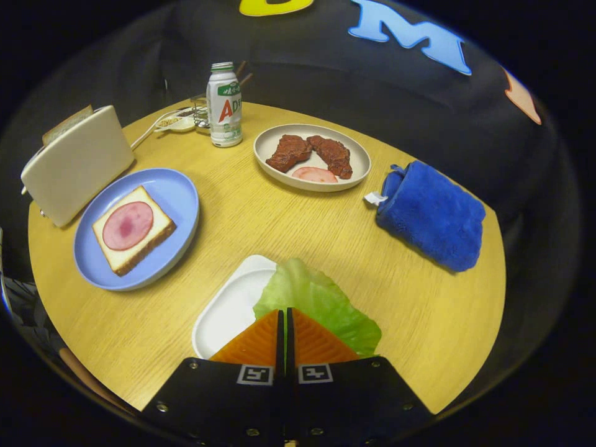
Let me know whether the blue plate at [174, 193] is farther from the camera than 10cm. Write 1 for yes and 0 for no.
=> 1
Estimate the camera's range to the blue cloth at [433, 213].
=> ~22.7cm
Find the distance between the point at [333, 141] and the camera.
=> ~35.6cm
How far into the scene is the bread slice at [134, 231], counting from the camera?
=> ~18.1cm
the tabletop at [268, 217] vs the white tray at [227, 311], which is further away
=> the tabletop
